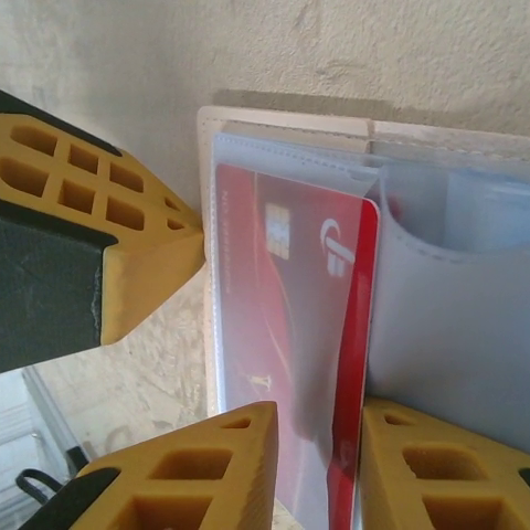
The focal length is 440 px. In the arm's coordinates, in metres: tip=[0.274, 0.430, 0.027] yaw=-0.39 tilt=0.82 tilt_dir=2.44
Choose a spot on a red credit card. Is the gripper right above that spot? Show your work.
Red credit card: at (286, 331)
Spot straight below the gripper: (321, 417)
Error right in the picture ≈ -0.011 m
Error up in the picture ≈ 0.016 m
Picture right, in the arm's axes = (cos(yaw), sin(yaw)) = (cos(-0.39), sin(-0.39)) = (0.925, -0.380)
Picture up, in the arm's axes = (-sin(yaw), cos(yaw)) = (0.380, 0.925)
Move = error right × picture right + error up × picture up = -0.011 × (0.925, -0.380) + 0.016 × (0.380, 0.925) = (-0.004, 0.019) m
Target = tip + move = (0.274, 0.430) + (-0.004, 0.019) = (0.270, 0.449) m
Distance to move = √((-0.004)² + 0.019²) = 0.019 m
Lined up (within 0.02 m)? 0.019 < 0.02, so yes
